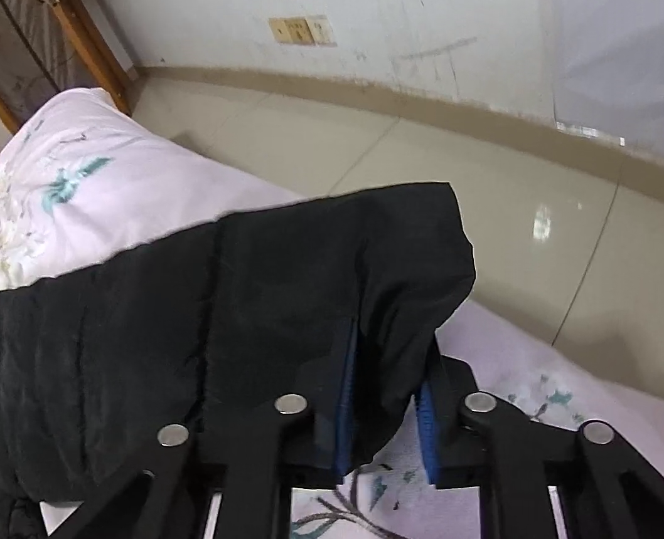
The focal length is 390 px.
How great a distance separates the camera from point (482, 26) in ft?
2.004

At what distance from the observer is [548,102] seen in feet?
2.172

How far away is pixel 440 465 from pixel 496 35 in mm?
795

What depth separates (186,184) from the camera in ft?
0.940

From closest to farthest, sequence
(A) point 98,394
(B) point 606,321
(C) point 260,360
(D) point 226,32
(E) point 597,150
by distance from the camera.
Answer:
(C) point 260,360
(A) point 98,394
(B) point 606,321
(E) point 597,150
(D) point 226,32

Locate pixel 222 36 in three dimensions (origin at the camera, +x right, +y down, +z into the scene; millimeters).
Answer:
(-449, -870, 1248)

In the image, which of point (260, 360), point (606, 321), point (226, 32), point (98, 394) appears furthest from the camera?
point (226, 32)

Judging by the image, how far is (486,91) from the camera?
754 millimetres

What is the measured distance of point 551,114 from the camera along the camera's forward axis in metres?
0.682

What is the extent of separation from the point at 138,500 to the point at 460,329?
14.7 centimetres

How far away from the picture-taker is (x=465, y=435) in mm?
72

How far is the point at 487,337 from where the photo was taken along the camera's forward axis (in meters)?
0.161

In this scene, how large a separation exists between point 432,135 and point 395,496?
3.186 ft

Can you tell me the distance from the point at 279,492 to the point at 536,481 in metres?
0.044

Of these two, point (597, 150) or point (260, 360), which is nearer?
point (260, 360)

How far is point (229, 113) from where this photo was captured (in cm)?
141.7

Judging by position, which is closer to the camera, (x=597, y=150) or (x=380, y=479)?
(x=380, y=479)

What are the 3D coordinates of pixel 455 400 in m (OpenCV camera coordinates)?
(0.027, 0.030, 0.081)

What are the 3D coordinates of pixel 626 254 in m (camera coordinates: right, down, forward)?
(0.587, -0.016, 0.614)

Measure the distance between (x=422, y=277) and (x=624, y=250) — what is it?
754 millimetres

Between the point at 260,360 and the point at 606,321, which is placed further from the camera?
the point at 606,321

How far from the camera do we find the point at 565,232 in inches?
27.28

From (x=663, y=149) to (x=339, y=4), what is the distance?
82.2 cm
